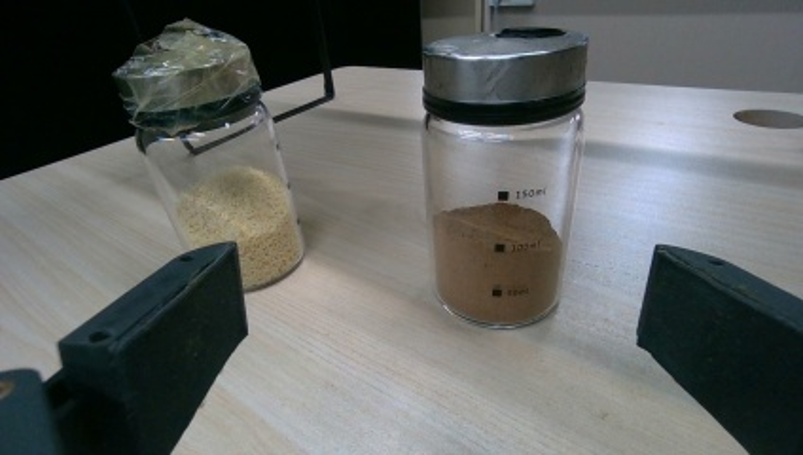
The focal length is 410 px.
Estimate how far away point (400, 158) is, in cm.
33.3
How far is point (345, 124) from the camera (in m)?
0.418
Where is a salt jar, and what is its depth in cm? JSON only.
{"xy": [188, 78], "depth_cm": 15.6}
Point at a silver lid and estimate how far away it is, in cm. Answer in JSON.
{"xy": [517, 65], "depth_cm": 11.8}
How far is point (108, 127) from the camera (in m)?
1.026
